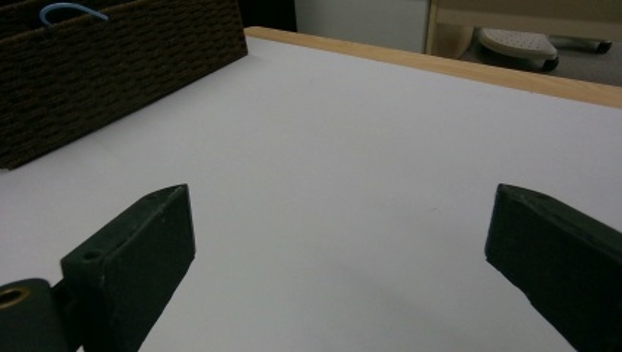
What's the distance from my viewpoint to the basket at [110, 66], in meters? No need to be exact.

0.39 meters

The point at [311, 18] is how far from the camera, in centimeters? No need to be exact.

160 centimeters

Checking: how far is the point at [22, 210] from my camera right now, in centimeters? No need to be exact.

31 centimeters

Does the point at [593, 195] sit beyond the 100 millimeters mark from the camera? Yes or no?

yes

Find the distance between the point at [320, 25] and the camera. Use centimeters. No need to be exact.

160 centimeters

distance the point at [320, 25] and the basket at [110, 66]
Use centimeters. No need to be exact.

139 centimeters

